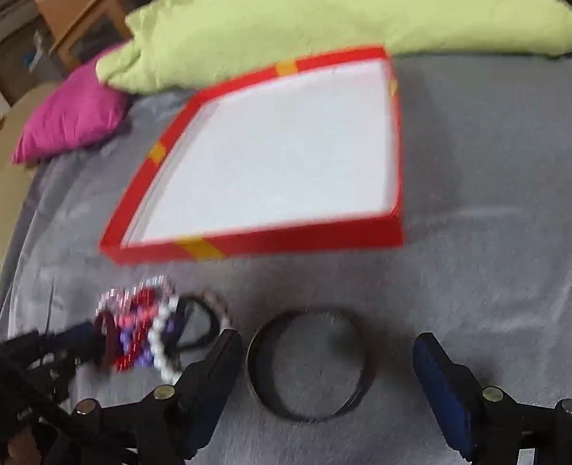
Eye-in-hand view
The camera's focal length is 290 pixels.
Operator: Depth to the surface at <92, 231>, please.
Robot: 34 centimeters
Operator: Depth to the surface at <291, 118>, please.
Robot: 28 centimeters
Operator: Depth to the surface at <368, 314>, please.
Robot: 14 centimeters
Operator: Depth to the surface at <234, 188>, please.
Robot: 24 centimeters
